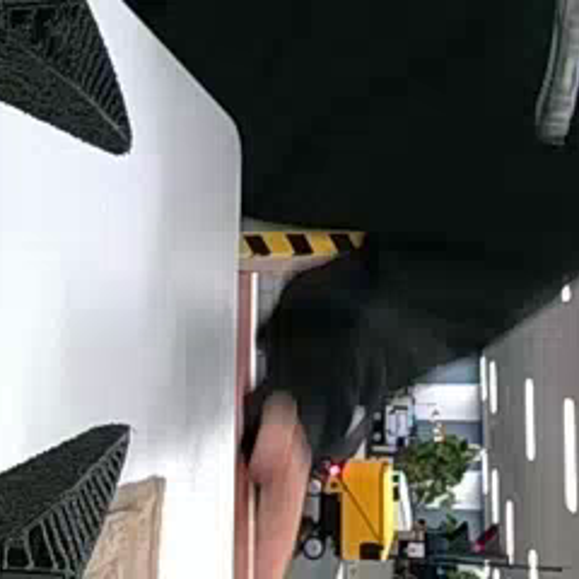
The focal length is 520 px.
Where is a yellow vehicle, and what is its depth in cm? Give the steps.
Position in the image: (355, 488)
Endpoints: (322, 507), (395, 513)
Size in the image = √((395 − 322)² + (513 − 507)²) = 73 px
Actual size ≈ 61.0 cm
Distance from the camera = focal length × actual size ÷ size in the image = 520 × 61.0 ÷ 73 = 434.5 cm
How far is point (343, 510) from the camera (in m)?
4.256
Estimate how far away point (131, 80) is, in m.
0.411
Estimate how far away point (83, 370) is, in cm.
35.2
